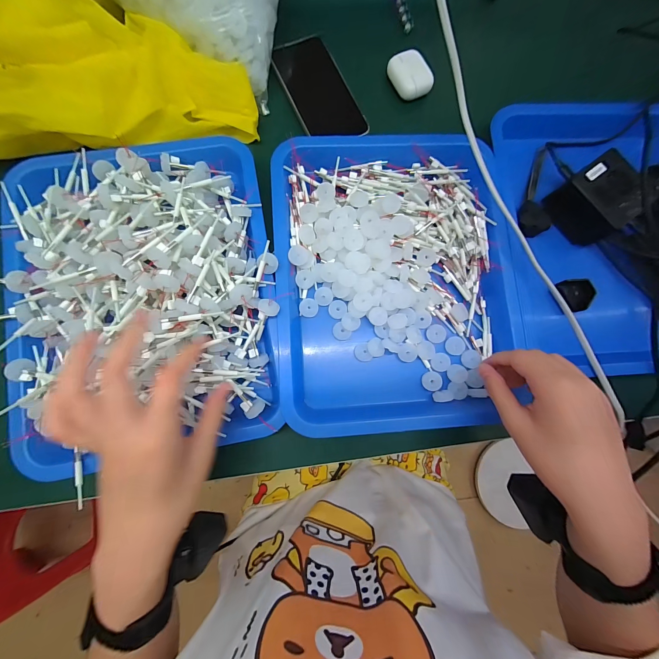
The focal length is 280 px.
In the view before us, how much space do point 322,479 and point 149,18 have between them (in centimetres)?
61.4

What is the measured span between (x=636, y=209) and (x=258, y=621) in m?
0.536

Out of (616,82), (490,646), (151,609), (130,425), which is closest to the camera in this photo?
(130,425)

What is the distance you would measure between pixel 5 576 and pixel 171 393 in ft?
2.785

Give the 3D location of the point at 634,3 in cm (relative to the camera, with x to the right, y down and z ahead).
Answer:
(44.7, -47.9, 41.5)

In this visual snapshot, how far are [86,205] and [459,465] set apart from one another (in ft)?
4.471

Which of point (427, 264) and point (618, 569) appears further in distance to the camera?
point (427, 264)

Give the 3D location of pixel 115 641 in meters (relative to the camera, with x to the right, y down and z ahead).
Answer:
(-0.148, 0.215, 0.195)

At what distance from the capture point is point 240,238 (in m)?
0.296

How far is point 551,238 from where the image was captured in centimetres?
35.3

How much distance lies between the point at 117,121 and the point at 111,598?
425mm

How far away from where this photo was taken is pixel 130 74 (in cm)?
29.5

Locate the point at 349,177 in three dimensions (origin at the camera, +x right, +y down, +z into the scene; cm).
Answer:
(2.4, -18.0, 33.5)

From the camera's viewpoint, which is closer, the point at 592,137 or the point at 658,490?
the point at 592,137

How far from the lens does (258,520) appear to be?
41.5cm

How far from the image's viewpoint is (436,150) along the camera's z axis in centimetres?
33.0

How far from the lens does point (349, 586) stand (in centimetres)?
27.7

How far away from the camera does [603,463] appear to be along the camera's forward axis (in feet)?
0.620

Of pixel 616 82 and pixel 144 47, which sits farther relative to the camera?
pixel 616 82

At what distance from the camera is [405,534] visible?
35.6cm

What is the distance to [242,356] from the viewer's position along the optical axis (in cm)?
28.9

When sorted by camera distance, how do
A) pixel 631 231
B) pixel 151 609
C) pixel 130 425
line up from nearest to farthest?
pixel 130 425 → pixel 151 609 → pixel 631 231

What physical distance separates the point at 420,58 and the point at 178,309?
1.366 feet
